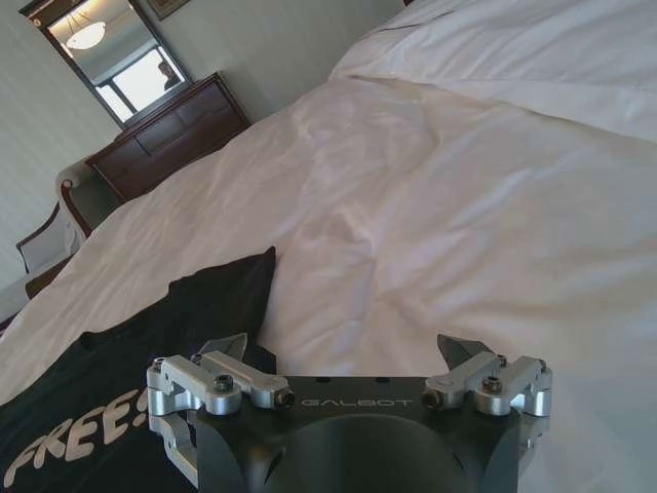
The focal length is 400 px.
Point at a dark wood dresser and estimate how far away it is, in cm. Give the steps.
Location: (197, 122)
Edge pixels: (105, 180), (234, 98)
Size in the image = sqrt((234 - 105)**2 + (180 - 98)**2) = 153 px
Real size ~ 115.6 cm
Depth = focal length * real size / size in the image = 400 * 115.6 / 153 = 302.2 cm
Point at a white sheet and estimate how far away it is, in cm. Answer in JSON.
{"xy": [425, 210], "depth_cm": 40.6}
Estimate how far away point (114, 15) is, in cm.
295.6
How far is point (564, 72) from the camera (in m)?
0.37
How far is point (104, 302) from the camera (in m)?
0.73
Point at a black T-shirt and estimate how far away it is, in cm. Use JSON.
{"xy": [74, 433], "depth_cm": 42.0}
